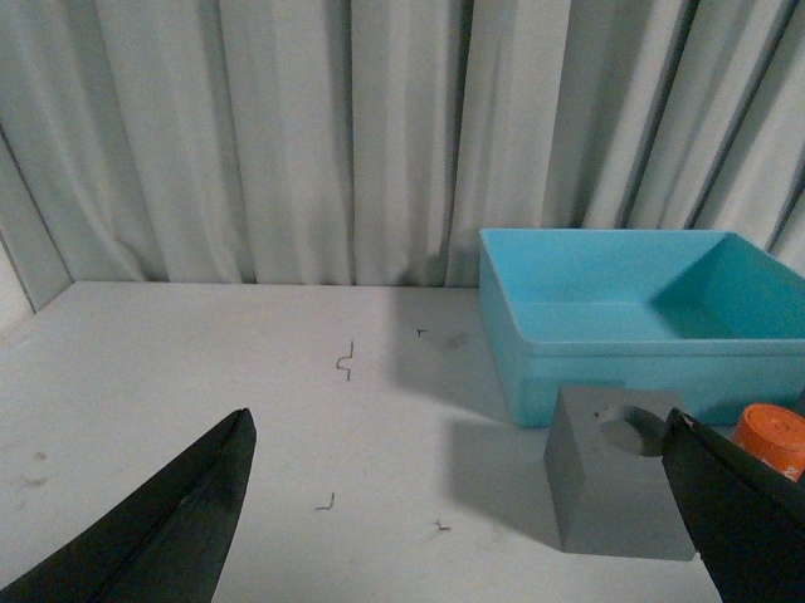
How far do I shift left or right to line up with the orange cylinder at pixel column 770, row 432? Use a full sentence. Measured left/right from the fingertips, the orange cylinder at pixel column 770, row 432 sits 24.9 cm right.
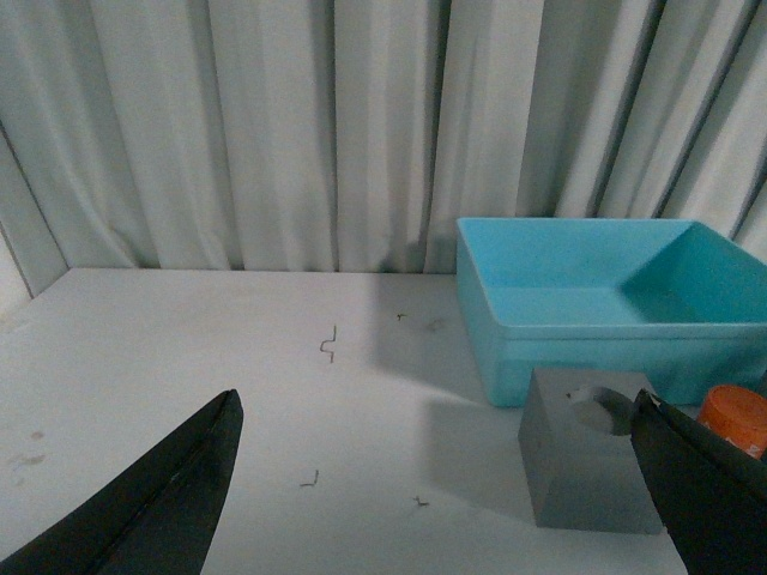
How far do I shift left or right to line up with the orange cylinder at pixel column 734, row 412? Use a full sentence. Measured left/right from the fingertips, the orange cylinder at pixel column 734, row 412 sits 24.9 cm right.
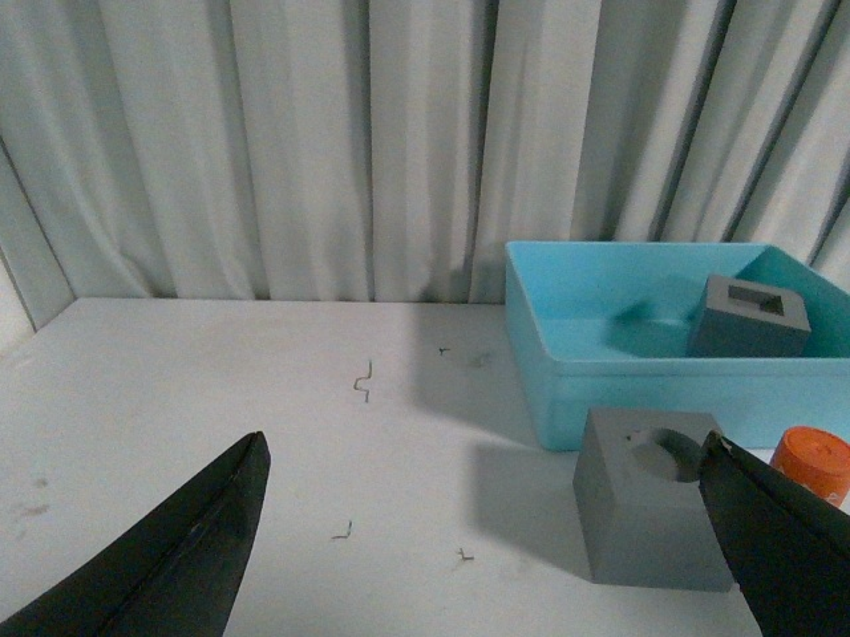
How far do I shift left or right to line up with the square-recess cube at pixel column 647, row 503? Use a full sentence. Measured left/right from the fingertips, the square-recess cube at pixel column 647, row 503 sits 12.3 cm right.
